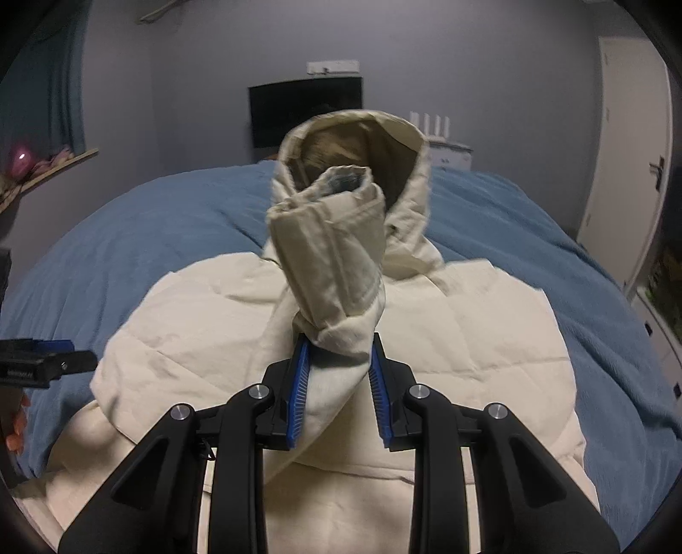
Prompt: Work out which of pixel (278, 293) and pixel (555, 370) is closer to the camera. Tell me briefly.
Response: I'd say pixel (555, 370).

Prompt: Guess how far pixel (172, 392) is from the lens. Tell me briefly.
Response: Looks like 19.4 cm.

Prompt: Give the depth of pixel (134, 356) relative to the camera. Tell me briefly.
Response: Roughly 22.0 cm from the viewpoint.

